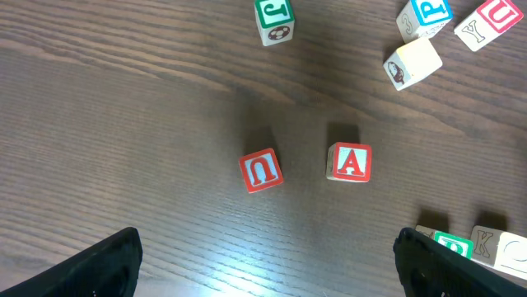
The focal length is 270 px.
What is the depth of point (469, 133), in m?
0.25
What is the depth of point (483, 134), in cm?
24.6
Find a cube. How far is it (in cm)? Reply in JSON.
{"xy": [269, 20], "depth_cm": 23.5}
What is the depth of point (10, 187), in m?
0.25
